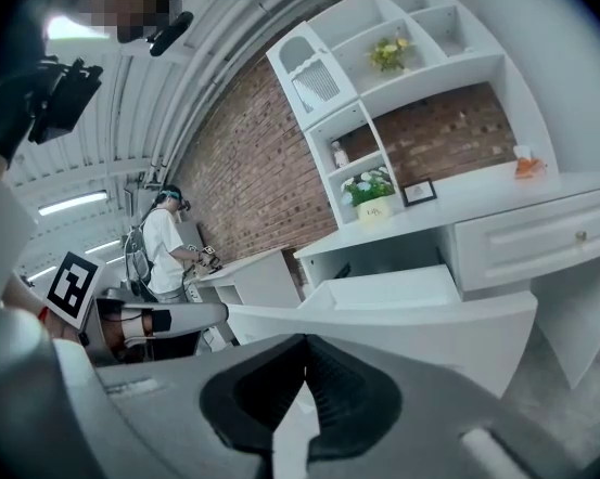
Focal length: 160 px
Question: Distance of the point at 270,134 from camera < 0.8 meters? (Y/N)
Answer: N

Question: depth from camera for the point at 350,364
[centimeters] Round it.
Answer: about 6 centimeters

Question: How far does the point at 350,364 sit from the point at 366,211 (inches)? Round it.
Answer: about 22 inches

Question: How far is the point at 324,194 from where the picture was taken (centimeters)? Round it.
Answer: about 109 centimeters

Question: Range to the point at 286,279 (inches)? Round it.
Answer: about 49 inches

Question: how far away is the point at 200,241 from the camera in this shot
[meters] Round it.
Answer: about 2.19 meters

